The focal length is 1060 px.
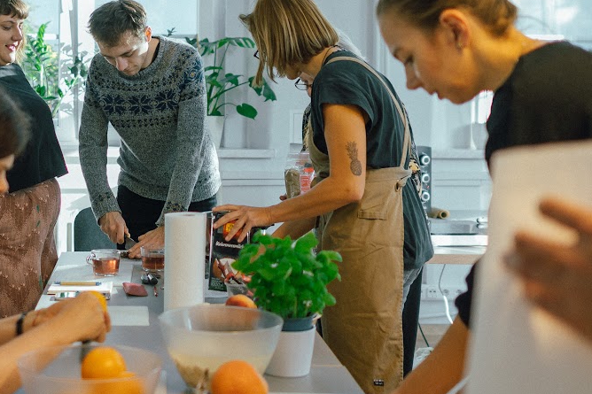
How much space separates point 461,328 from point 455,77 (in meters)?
0.52

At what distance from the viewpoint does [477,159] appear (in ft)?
20.0

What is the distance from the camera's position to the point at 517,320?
0.73 metres

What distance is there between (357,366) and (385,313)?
0.56ft

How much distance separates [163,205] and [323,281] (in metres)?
2.16

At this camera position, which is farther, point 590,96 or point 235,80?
point 235,80

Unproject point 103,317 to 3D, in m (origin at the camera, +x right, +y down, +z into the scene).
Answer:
(-0.36, 0.23, 2.01)

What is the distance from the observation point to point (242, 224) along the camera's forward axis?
3195 mm

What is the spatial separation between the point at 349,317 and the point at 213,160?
4.89 feet

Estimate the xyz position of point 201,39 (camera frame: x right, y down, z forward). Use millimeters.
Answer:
(-531, -894, 5983)

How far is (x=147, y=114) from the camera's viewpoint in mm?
4096

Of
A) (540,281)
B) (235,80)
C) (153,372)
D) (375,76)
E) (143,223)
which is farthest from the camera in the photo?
(235,80)

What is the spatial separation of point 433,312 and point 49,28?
270cm

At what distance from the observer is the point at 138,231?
4.35 metres

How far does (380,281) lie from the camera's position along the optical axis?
305 centimetres

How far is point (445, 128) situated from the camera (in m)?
6.27

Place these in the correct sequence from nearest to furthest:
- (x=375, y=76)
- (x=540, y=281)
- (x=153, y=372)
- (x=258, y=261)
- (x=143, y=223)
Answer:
(x=540, y=281) < (x=153, y=372) < (x=258, y=261) < (x=375, y=76) < (x=143, y=223)

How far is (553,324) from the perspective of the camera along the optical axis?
28.3 inches

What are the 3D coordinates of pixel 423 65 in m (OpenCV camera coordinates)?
(0.25, -0.26, 2.14)

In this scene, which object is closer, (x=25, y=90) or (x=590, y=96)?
(x=590, y=96)

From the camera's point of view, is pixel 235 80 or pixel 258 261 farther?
pixel 235 80

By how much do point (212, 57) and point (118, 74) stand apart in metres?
1.96

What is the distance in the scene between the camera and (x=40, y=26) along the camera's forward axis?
19.2 feet
